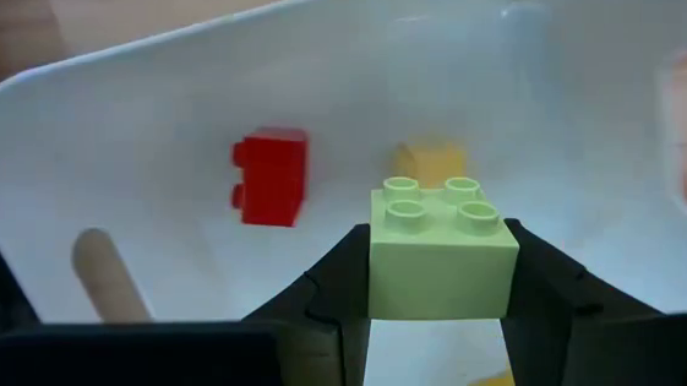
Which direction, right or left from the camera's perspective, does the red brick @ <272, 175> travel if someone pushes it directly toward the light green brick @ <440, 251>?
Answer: right
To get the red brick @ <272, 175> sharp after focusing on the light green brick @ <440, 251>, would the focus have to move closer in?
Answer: no
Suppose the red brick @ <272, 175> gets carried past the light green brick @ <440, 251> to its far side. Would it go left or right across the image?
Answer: right
